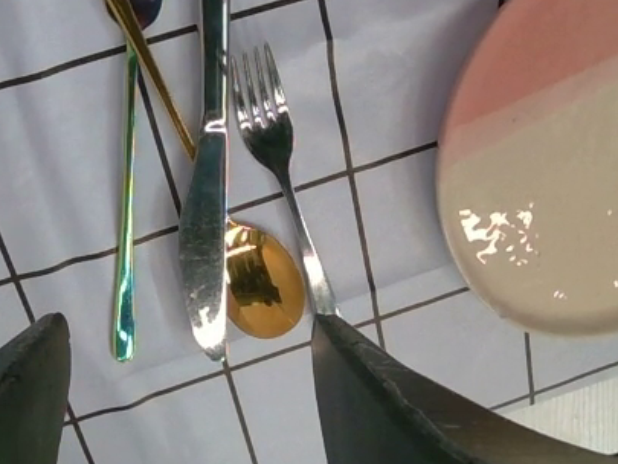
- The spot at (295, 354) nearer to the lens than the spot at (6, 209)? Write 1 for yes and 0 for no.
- 0
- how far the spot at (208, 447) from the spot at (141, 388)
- about 5.5 cm
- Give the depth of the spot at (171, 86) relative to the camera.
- about 27.4 cm
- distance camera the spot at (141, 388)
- about 32.0 cm
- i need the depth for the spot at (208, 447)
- about 34.6 cm
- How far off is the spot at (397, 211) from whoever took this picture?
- about 33.2 cm
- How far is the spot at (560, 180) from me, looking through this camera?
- about 34.8 cm
